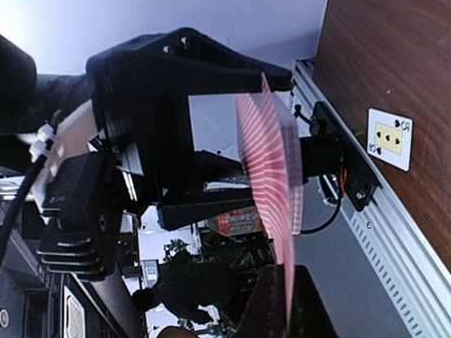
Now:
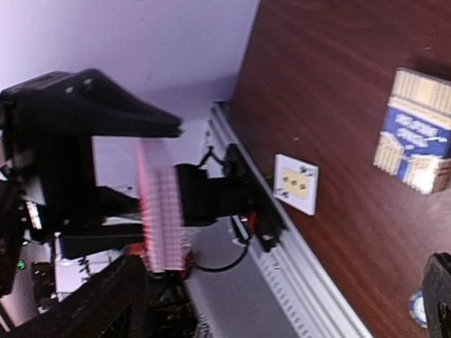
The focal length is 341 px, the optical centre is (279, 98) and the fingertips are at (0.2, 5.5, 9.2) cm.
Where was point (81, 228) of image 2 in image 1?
[181, 196]
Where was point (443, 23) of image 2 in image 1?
out of view
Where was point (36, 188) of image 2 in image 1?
[132, 157]
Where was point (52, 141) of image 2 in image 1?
[149, 106]
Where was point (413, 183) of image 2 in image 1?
out of view
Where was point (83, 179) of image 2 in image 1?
[180, 144]
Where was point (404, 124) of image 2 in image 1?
out of view
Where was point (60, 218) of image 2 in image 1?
[158, 187]
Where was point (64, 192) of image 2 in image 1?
[161, 159]
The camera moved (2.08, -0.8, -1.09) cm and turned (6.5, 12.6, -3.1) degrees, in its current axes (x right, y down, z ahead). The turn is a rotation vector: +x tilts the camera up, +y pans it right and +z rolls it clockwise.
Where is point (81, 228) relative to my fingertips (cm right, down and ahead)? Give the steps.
Same point in image 1: (181, 196)
Lens distortion: too large to triangulate
Depth by eye ≈ 17.5 cm
Right of the camera ≈ -12.2 cm
Down from the camera ≈ 8.0 cm
From the fingertips = (right, down, depth) - fingertips = (-12.2, 8.0, 17.5) - (0.2, 5.5, 9.2) = (-12.4, 2.5, 8.3) cm
Would the fingertips close on that exact spot? no
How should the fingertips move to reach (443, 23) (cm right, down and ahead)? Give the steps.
Same point in image 1: out of view, so can't triangulate
Depth by eye ≈ 26.2 cm
Right of the camera ≈ 13.9 cm
Down from the camera ≈ -6.4 cm
From the fingertips = (right, down, depth) - fingertips = (13.9, -6.4, 26.2) - (0.2, 5.5, 9.2) = (13.7, -11.9, 17.0) cm
Would the fingertips close on that exact spot? no
